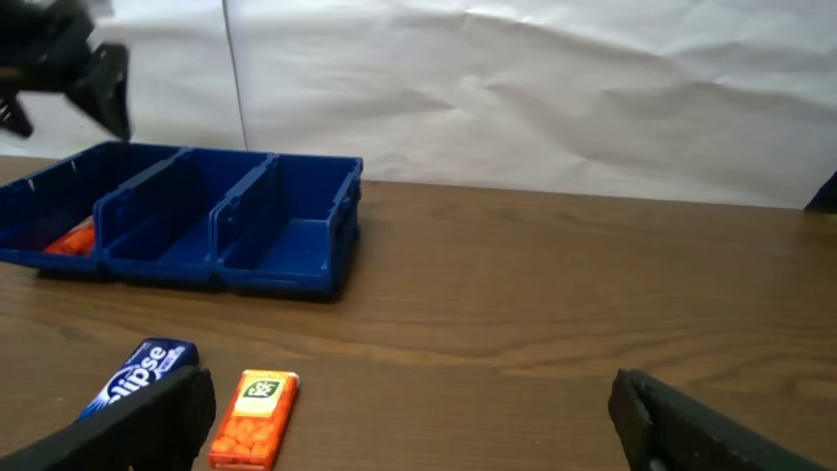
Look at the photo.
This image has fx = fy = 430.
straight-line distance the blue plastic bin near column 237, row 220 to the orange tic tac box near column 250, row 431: 189 mm.
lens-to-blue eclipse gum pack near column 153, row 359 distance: 283 mm.
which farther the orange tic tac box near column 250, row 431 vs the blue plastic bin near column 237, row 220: The blue plastic bin.
